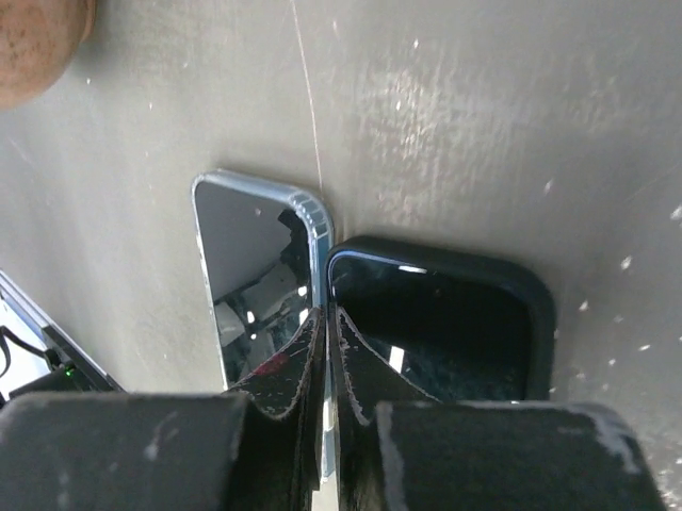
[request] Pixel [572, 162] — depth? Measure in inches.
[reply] 3.8 in
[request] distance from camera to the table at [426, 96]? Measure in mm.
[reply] 114 mm
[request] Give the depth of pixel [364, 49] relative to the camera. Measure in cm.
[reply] 12.0 cm
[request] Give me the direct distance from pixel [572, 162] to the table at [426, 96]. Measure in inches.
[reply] 1.6 in
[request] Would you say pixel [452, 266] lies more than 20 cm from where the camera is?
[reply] No
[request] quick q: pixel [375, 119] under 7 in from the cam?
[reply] Yes
